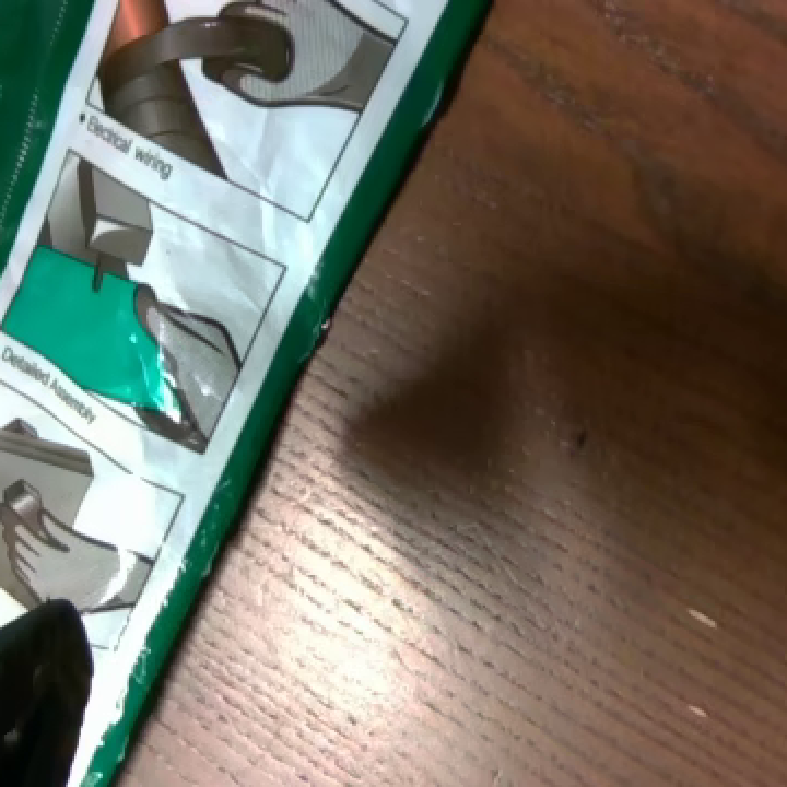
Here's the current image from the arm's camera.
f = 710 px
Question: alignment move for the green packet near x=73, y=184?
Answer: Left: 6.6 centimetres, up: 5.2 centimetres

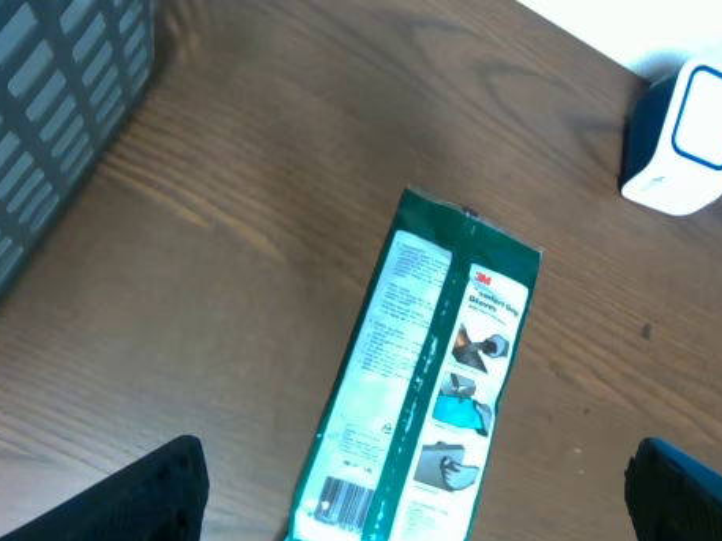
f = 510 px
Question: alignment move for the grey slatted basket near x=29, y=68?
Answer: Left: 15.8 centimetres, up: 6.0 centimetres

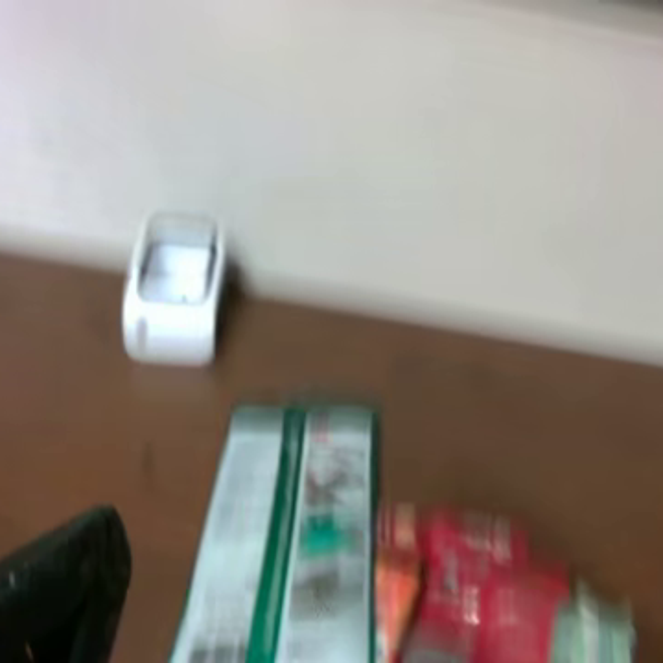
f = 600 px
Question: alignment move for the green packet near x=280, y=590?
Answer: Left: 9.8 centimetres, down: 27.5 centimetres

